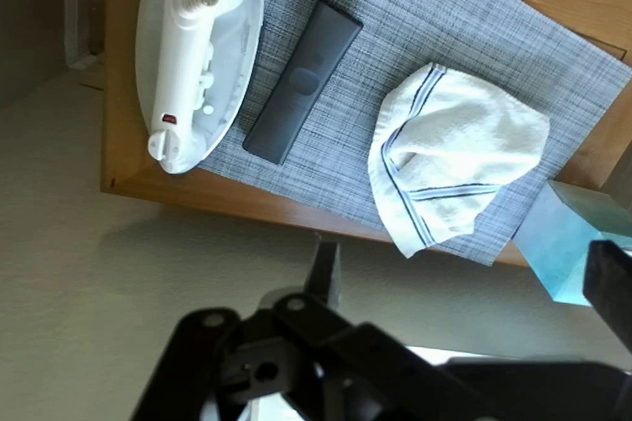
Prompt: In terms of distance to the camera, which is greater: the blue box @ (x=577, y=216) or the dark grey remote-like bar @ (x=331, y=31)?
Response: The more distant is the blue box.

